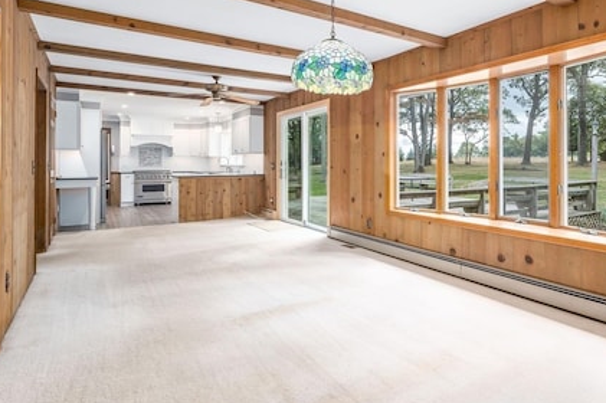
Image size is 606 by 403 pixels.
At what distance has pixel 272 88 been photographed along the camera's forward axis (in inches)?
285

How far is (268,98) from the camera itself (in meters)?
8.18

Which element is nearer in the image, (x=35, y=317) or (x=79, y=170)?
(x=35, y=317)

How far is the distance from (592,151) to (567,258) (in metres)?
0.94

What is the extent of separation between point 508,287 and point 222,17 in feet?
12.0

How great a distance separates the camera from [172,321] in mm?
3103

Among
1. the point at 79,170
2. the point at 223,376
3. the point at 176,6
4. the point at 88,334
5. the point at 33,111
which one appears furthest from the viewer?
the point at 79,170

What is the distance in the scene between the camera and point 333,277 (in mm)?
4102

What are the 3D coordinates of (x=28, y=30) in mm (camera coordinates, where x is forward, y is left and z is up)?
(3914, 2542, 1619)

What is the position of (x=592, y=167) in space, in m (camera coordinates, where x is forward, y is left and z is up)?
(3.10, -2.47, 0.29)

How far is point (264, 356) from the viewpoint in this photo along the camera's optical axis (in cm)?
252

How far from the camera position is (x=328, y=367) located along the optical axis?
2347 millimetres

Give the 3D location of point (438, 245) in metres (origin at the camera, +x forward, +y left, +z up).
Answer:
(4.27, -1.51, -0.47)

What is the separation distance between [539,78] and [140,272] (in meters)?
4.44

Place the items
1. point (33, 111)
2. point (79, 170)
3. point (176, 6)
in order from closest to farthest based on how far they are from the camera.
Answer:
point (176, 6) → point (33, 111) → point (79, 170)

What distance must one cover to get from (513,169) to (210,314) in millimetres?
3072

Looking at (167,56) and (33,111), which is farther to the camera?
(167,56)

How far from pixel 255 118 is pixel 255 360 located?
22.3 feet

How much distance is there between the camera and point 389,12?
340 centimetres

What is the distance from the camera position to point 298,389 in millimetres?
2150

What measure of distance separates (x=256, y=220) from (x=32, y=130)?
4381mm

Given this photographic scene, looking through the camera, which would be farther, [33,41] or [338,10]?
[33,41]

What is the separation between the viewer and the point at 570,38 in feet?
9.24
